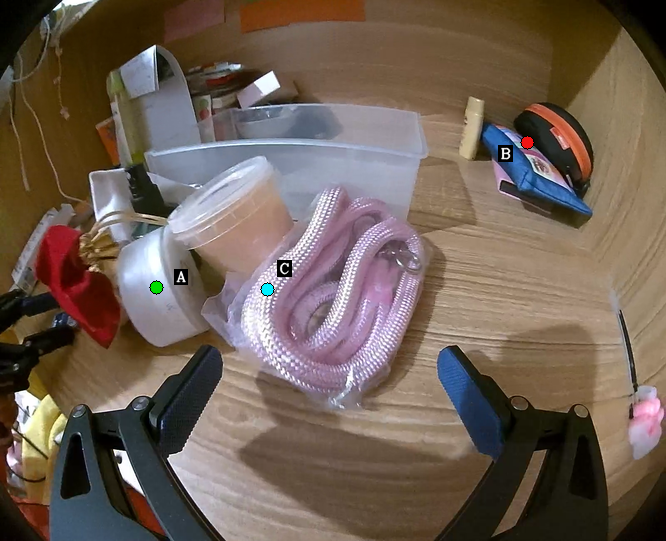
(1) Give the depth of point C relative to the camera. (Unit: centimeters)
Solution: 10.8
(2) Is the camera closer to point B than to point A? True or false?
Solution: false
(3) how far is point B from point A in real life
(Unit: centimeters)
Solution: 41.3
